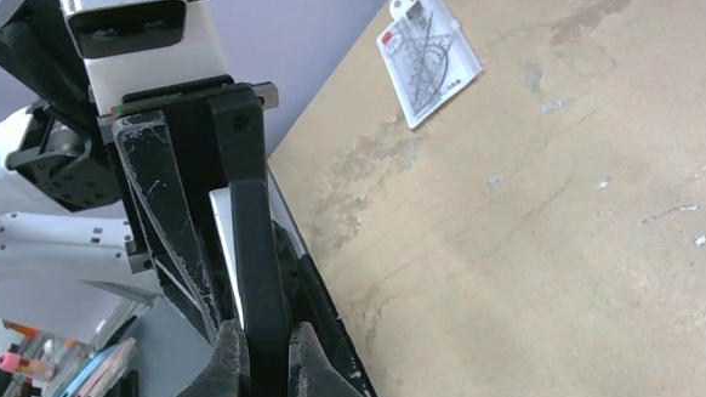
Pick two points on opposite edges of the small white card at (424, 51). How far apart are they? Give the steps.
Real size ≈ 8.6 cm
Opposite edges: (388, 70), (463, 33)
Size in the image = √((463 - 388)² + (70 - 33)²) = 84 px
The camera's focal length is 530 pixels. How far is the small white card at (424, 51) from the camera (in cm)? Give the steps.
Distance = focal length · real size / size in the image = 530 · 8.6 / 84 = 54.3 cm
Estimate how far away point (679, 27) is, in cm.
33.6
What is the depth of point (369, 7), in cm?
65.8
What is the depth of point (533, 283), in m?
0.356
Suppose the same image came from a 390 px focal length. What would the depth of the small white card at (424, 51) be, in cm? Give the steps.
Distance = focal length · real size / size in the image = 390 · 8.6 / 84 = 39.9 cm
